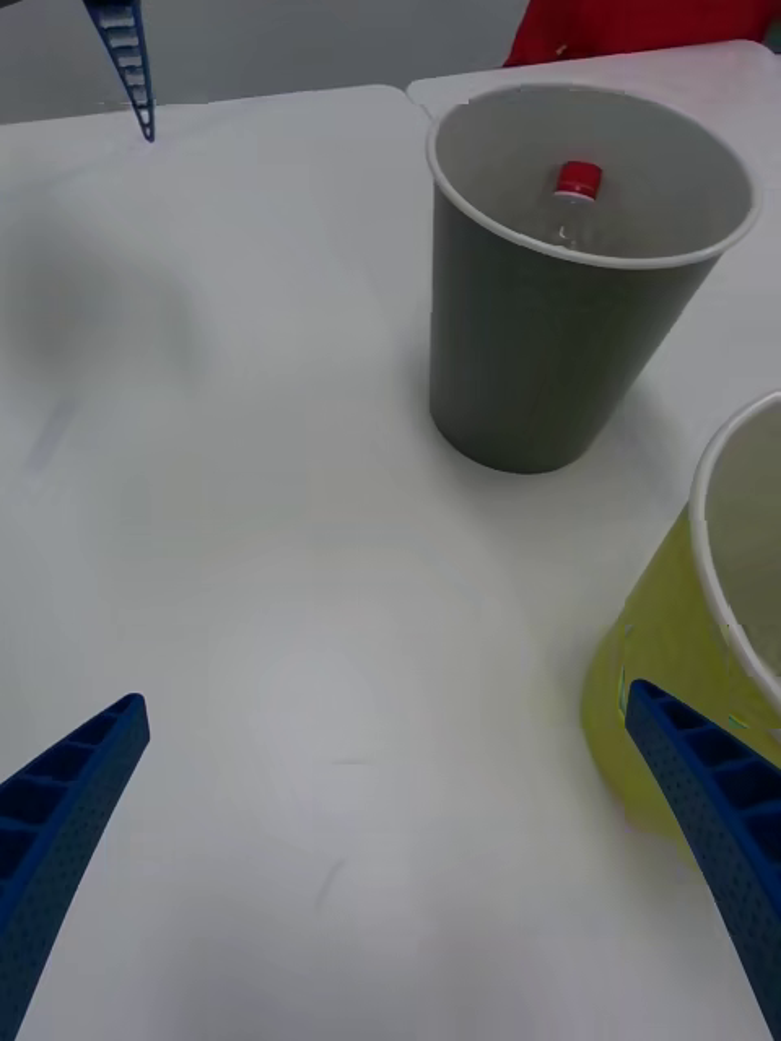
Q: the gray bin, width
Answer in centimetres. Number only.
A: 17.6
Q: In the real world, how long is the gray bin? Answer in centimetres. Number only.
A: 25.4
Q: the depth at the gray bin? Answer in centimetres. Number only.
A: 41.4
